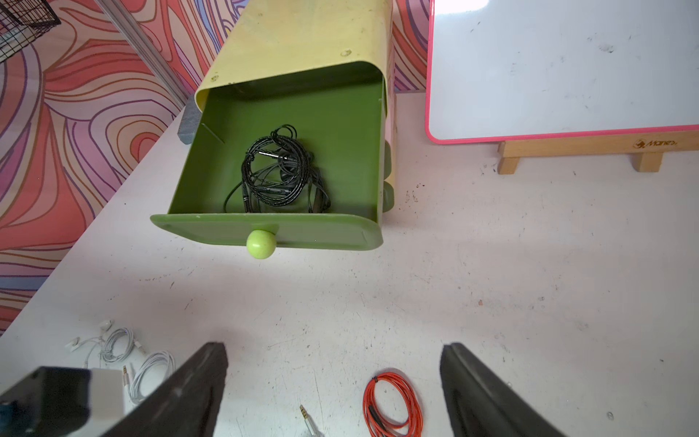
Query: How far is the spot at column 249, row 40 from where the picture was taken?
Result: approximately 274 millimetres
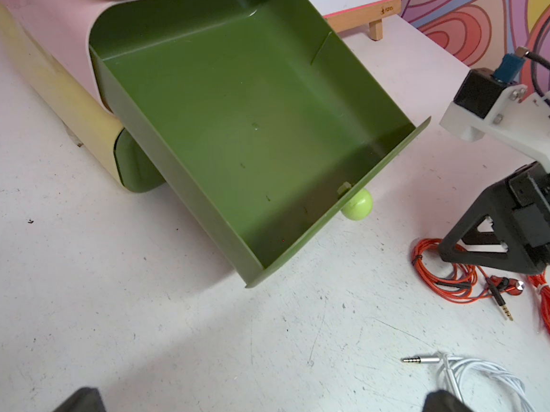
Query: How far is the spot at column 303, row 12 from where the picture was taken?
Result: approximately 301 millimetres
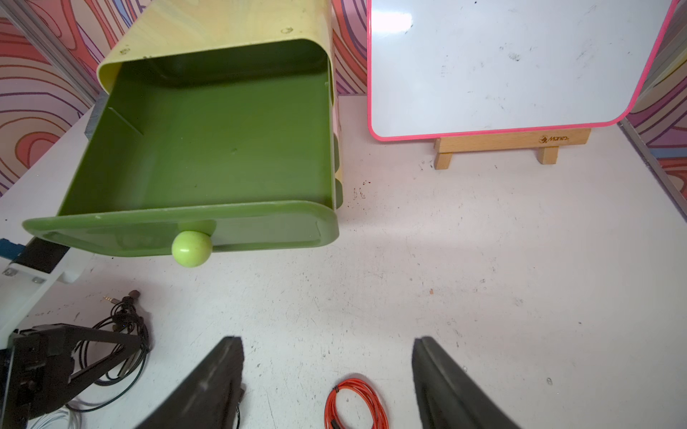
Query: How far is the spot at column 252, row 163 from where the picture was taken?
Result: approximately 219 millimetres
